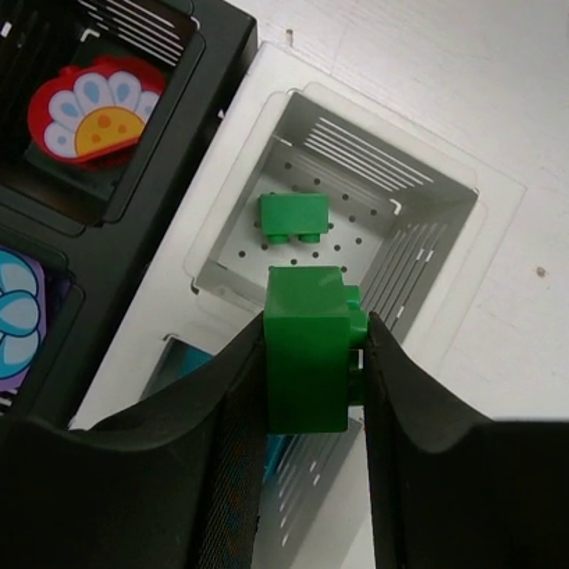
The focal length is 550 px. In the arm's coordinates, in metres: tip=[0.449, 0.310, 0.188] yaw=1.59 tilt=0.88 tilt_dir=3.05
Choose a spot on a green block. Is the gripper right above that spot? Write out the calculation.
Green block: pixel (301, 216)
Spot straight below the gripper: (319, 323)
Error right in the image ~ 0.002 m
Error up in the image ~ 0.036 m
Image right, in the arm's axes = (cos(yaw), sin(yaw)) = (cos(1.59), sin(1.59)) = (-0.019, 1.000)
Image up, in the arm's axes = (-sin(yaw), cos(yaw)) = (-1.000, -0.019)
Move = error right * image right + error up * image up = 0.002 * (-0.019, 1.000) + 0.036 * (-1.000, -0.019) = (-0.036, 0.001) m
New position = tip + move = (0.449, 0.310) + (-0.036, 0.001) = (0.413, 0.311) m
Length of the move = sqrt((-0.036)**2 + 0.001**2) = 0.036 m
Lined up (within 0.02 m)? 0.036 >= 0.02, so no
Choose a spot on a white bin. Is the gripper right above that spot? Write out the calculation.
White bin: pixel (420, 213)
Spot straight below the gripper: (319, 323)
Error right in the image ~ 0.057 m
Error up in the image ~ 0.038 m
Image right, in the arm's axes = (cos(yaw), sin(yaw)) = (cos(1.59), sin(1.59)) = (-0.019, 1.000)
Image up, in the arm's axes = (-sin(yaw), cos(yaw)) = (-1.000, -0.019)
Move = error right * image right + error up * image up = 0.057 * (-0.019, 1.000) + 0.038 * (-1.000, -0.019) = (-0.039, 0.056) m
New position = tip + move = (0.449, 0.310) + (-0.039, 0.056) = (0.410, 0.366) m
Length of the move = sqrt((-0.039)**2 + 0.056**2) = 0.068 m
Lined up (within 0.02 m)? 0.068 >= 0.02, so no
